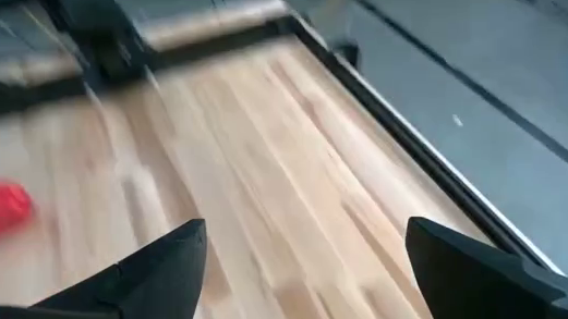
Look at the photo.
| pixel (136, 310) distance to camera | 62 millimetres. |
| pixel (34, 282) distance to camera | 409 millimetres. |
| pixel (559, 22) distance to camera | 2484 millimetres. |
